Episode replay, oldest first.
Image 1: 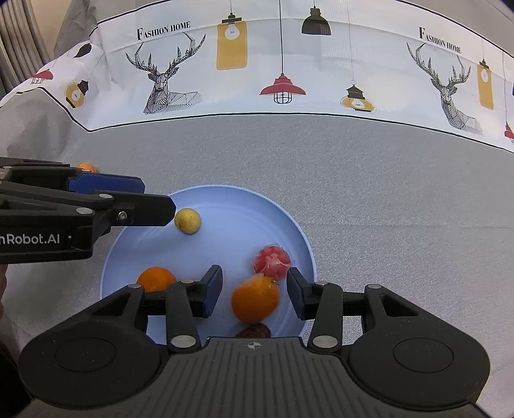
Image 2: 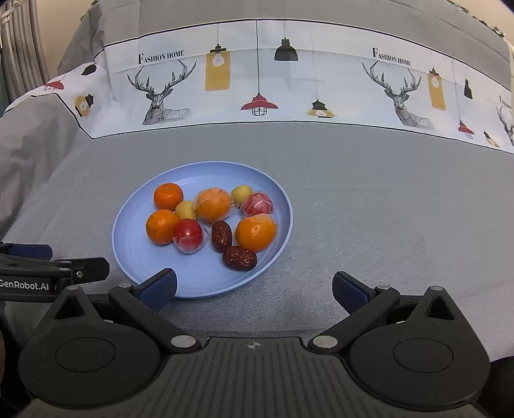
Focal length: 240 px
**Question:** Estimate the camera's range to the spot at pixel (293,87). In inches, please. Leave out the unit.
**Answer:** 20.0

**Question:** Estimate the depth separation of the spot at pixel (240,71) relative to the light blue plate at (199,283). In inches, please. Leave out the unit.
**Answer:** 11.4

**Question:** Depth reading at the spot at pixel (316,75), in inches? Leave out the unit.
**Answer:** 19.7

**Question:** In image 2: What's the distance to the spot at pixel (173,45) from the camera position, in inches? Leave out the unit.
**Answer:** 19.1

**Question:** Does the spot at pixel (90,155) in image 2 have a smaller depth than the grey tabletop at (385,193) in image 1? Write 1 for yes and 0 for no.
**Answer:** 0

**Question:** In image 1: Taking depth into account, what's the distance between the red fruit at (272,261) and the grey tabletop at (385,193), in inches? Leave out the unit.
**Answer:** 6.7

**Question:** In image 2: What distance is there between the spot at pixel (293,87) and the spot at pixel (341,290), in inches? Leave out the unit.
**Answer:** 20.4

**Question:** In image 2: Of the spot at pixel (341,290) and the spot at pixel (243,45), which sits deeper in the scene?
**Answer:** spot at pixel (243,45)

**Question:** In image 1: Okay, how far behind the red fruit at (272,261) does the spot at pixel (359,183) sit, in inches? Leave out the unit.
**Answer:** 3.0

